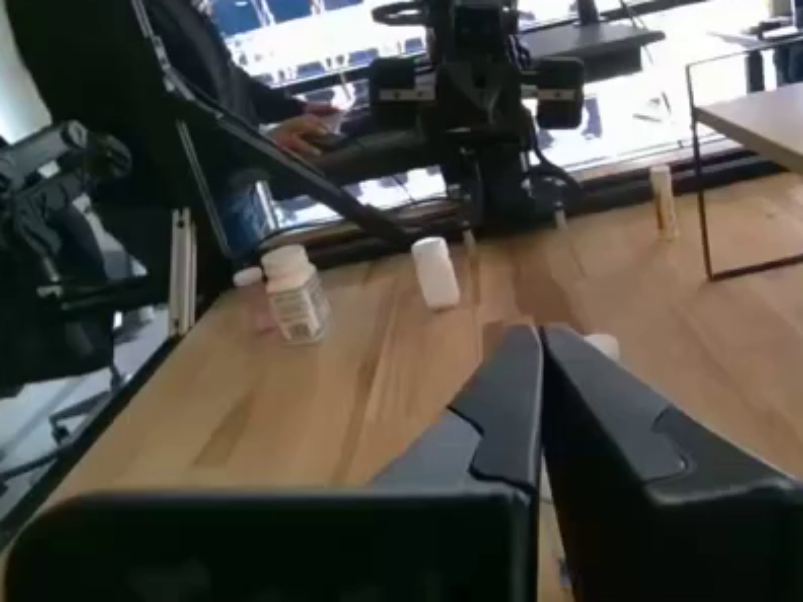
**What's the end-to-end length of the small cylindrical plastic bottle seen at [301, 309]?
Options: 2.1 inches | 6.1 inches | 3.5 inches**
3.5 inches

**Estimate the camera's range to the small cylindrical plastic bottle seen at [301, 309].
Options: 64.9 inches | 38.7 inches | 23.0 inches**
23.0 inches

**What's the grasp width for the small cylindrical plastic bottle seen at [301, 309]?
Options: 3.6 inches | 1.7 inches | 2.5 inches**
1.7 inches

